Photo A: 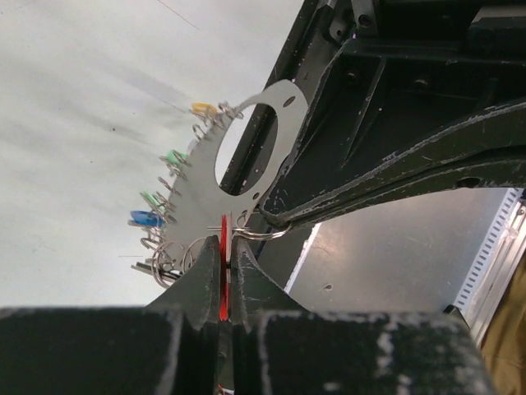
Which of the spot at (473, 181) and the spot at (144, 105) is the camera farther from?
the spot at (144, 105)

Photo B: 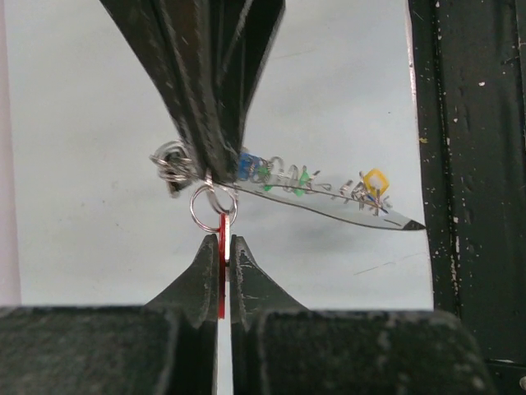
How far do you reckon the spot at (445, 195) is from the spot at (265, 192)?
19.3 cm

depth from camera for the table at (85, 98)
56.6 cm

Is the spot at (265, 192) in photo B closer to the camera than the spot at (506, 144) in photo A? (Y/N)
N

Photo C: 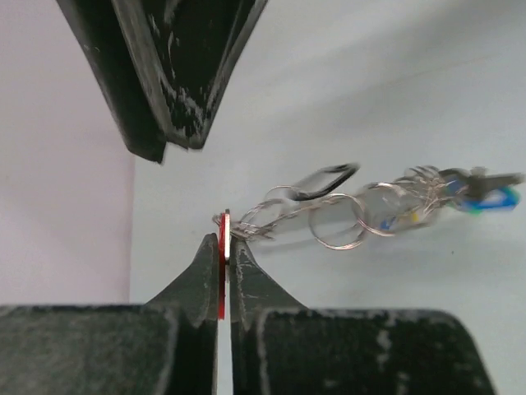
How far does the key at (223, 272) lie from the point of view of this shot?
10.2 cm

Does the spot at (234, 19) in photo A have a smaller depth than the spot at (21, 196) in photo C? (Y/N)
Y

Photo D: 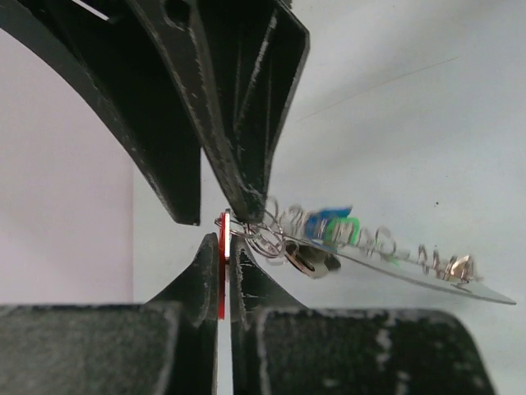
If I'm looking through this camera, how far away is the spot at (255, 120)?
13.9 cm

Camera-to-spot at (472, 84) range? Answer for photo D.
34.0 cm

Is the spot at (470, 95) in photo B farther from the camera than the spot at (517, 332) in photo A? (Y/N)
N

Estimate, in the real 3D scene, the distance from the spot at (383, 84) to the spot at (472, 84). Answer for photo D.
8.4 cm

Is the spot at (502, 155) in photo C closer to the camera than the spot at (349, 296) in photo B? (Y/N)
Y

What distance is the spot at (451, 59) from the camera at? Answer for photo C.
35.3 cm

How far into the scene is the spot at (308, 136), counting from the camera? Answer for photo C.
44.6 cm

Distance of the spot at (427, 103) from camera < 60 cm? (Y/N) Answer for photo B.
Y

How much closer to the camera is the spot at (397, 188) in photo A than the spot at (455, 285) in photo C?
18.7 cm

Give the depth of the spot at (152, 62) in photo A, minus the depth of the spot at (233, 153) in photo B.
22.2 cm

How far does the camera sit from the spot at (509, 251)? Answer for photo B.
34.2 cm

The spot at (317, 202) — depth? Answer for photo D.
43.2 cm

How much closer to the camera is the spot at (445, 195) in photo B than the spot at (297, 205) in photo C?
7.7 cm

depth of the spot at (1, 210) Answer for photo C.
53.1 cm

